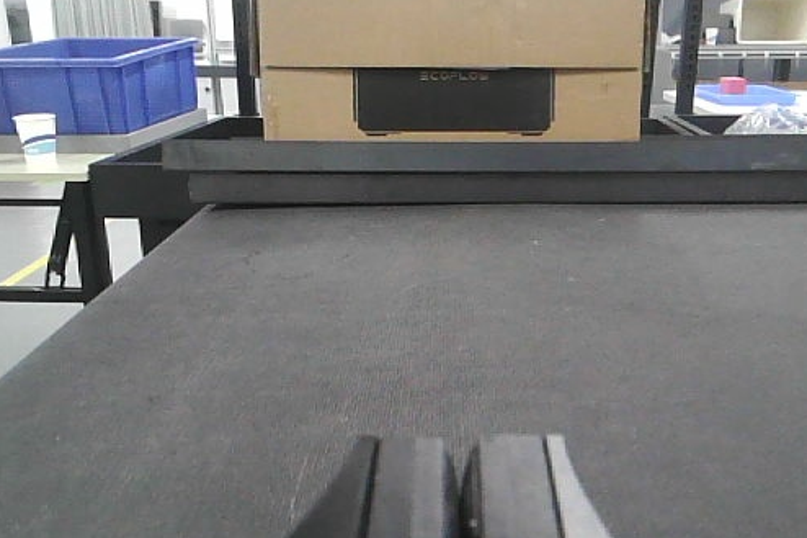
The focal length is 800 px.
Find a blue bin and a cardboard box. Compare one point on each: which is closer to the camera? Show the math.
Blue bin: at (107, 87), depth ≈ 148.9 cm
Cardboard box: at (378, 46), depth ≈ 94.1 cm
Comparison: 94.1 < 148.9
Answer: cardboard box
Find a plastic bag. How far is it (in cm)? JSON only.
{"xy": [770, 120], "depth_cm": 171.1}
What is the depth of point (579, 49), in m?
0.946
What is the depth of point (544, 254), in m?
0.788
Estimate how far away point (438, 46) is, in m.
0.942
